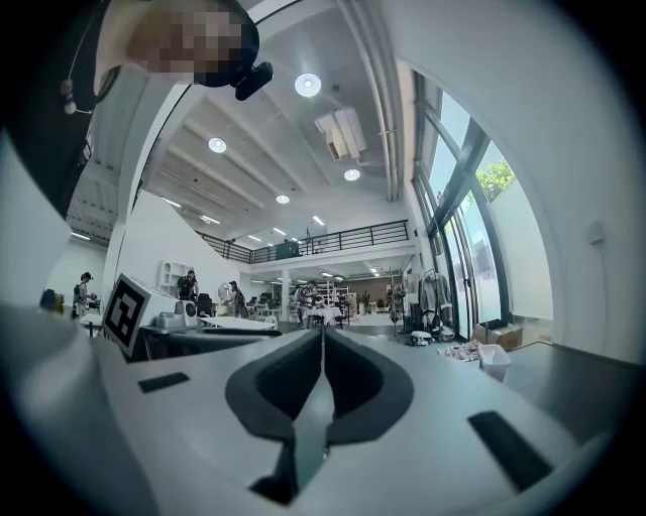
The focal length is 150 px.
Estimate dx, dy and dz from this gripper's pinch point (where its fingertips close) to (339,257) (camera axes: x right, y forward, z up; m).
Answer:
(0.691, 5.684, -0.026)

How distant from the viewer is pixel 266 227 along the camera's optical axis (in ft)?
23.21

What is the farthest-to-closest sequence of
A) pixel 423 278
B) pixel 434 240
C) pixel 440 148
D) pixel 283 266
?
pixel 283 266 > pixel 434 240 > pixel 423 278 > pixel 440 148

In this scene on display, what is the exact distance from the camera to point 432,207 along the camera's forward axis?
3.02 meters

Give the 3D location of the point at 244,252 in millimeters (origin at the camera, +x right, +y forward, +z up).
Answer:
(-3880, 7179, 151)

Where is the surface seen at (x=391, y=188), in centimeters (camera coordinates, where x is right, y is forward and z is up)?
(255.5, 506.2, 245.8)

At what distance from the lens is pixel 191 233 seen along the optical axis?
3.86 metres

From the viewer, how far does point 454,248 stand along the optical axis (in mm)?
2335

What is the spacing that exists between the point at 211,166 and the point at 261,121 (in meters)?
2.64

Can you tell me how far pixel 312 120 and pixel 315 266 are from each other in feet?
16.57

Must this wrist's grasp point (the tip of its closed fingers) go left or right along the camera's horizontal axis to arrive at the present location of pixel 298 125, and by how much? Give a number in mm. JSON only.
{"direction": "left", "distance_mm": 663}

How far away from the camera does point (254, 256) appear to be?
7376mm

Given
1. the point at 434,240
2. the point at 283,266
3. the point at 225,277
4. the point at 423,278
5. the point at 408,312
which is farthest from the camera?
the point at 283,266

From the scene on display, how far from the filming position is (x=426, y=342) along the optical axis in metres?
2.39

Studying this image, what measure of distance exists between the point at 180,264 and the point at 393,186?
23.788 feet

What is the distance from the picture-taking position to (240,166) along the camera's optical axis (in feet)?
15.01

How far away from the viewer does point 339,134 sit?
348.3cm

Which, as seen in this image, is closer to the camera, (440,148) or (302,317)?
(440,148)

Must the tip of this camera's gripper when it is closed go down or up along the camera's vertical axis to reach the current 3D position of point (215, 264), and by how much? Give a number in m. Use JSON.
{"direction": "down", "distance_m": 0.267}

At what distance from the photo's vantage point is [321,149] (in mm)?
4391

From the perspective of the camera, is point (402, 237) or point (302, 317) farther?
point (402, 237)

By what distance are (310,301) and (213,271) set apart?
3.45 meters

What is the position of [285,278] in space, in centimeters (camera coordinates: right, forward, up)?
(-159.0, 644.0, -101.0)

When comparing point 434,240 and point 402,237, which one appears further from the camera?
point 402,237

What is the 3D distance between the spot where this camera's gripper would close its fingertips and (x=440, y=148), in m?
3.50

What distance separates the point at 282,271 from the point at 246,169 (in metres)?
4.40

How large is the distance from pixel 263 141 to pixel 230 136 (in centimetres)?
105.2
